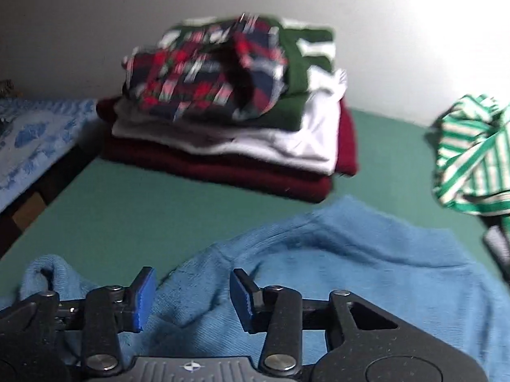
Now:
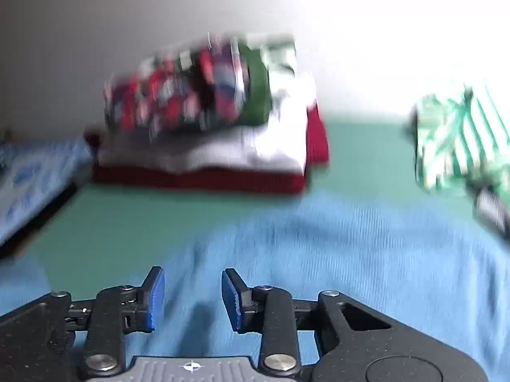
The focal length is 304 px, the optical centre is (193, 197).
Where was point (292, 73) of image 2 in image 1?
[329, 68]
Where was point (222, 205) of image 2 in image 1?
[242, 195]
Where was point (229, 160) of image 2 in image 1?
[255, 149]
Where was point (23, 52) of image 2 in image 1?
[31, 5]
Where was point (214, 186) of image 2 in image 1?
[236, 174]
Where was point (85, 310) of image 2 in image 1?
on the gripper
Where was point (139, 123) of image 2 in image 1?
[162, 99]
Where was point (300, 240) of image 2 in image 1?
[322, 246]
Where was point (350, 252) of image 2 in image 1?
[366, 263]
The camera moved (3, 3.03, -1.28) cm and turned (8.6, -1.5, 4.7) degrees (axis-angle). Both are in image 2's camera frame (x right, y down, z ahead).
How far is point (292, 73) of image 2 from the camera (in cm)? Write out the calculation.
Same point in image 1: (329, 68)
Lens distortion: too large to triangulate
Estimated depth ≈ 28.7 cm
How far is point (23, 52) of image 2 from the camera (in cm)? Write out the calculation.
Same point in image 1: (31, 5)
Lens distortion: too large to triangulate
Estimated depth ≈ 62.1 cm
